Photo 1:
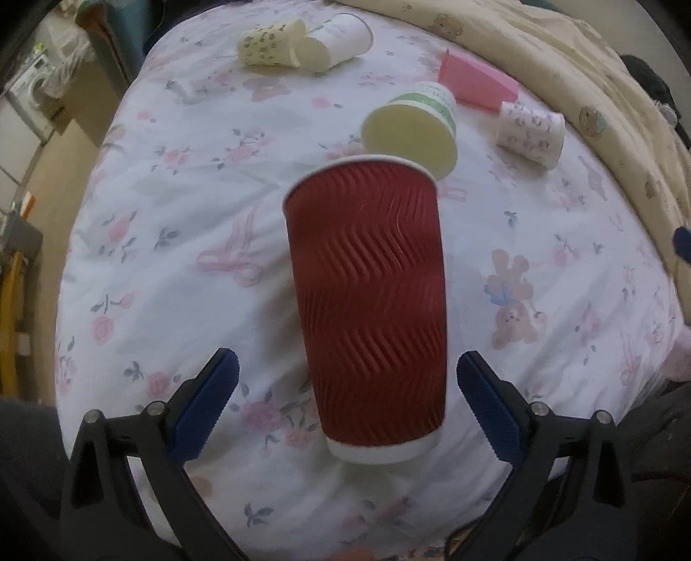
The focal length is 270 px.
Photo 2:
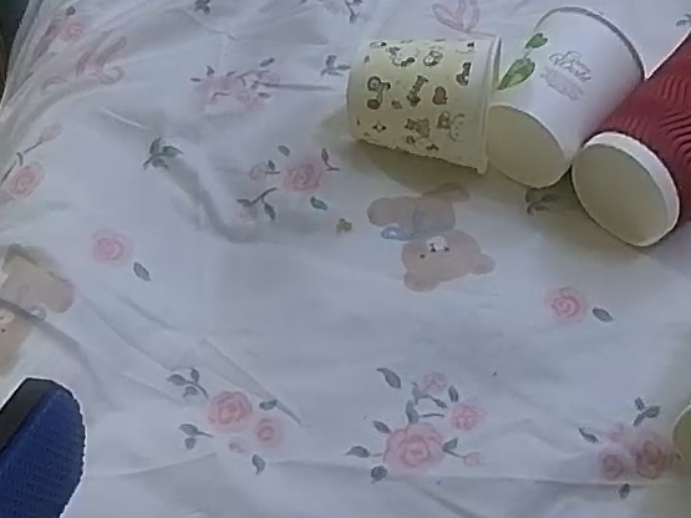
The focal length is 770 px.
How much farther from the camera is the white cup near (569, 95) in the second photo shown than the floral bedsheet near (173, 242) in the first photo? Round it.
8 in

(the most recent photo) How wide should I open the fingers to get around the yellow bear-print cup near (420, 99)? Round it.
3 in

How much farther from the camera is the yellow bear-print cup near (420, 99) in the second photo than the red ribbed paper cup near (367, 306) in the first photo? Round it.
11 in

